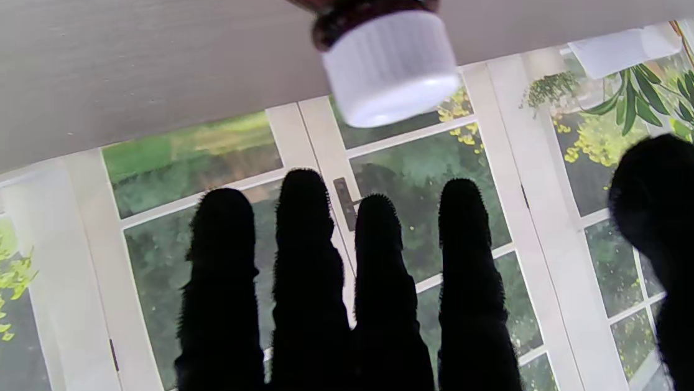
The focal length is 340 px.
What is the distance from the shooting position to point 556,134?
1.716 ft

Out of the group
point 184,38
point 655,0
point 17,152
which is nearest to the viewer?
point 184,38

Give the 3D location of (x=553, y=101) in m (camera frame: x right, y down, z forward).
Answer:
(0.333, -0.152, 0.522)

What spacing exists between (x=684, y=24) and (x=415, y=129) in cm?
61.2

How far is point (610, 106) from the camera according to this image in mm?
546

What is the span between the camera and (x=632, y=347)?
54.7 centimetres

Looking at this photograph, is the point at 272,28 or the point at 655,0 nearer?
the point at 272,28

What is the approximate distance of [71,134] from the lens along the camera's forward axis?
0.363 m

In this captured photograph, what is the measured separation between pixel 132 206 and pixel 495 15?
480 mm

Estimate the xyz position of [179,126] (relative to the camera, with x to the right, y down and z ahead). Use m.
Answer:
(-0.202, -0.084, 0.426)

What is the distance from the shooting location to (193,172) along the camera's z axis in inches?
17.21

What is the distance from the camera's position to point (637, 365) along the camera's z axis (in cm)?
54.8

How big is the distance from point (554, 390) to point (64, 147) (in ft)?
2.411

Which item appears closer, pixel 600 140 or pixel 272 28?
pixel 272 28

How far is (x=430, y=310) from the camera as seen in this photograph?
0.476 meters

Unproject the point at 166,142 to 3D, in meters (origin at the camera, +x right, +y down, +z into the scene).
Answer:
(-0.223, -0.066, 0.438)

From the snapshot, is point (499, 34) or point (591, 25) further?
point (591, 25)

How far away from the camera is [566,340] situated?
0.519 m

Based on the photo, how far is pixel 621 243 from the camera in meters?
0.549

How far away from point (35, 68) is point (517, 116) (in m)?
0.549

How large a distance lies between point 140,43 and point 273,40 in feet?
0.322

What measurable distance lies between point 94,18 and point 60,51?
44 mm

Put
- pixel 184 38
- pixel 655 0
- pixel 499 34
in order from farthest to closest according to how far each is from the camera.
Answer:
pixel 655 0, pixel 499 34, pixel 184 38
